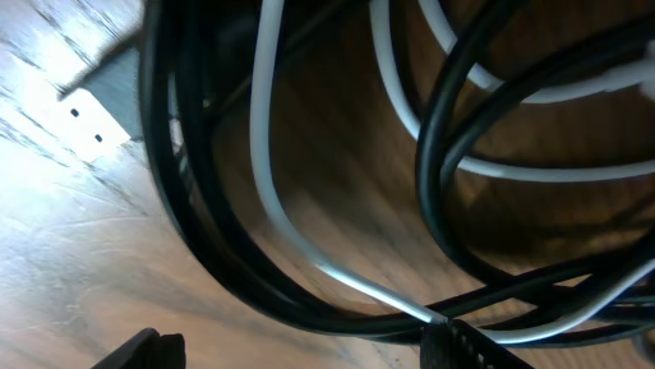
**Tell me how far into the scene the spot at pixel (40, 38) sits, measured from the camera. Report lengths in centimetres. Round it.**
7

**Give me the depth of the spot at pixel (587, 158). Report lengths in centimetres. Round it.**
10

**How far is the spot at pixel (584, 300) from where the picture was taken? Report lengths in centimetres. Round it.**
12

**how far the spot at pixel (610, 32) from the spot at pixel (312, 248)
Report lengths in centimetres. Round it.**
7

**How far is the spot at pixel (244, 17) from me, looking through this camera? Report lengths in centimetres. Round it.**
7

**What's the length of the vector from the spot at pixel (383, 106) to the spot at pixel (584, 300)? Report lengths in centimetres. Round it.**
8

**What's the 3D distance the spot at pixel (244, 17) to the spot at pixel (587, 158)? Report lengths in centimetres. Round it.**
8

**For this image, determine the depth of the spot at pixel (610, 32). Report lengths in centimetres. Round it.**
8

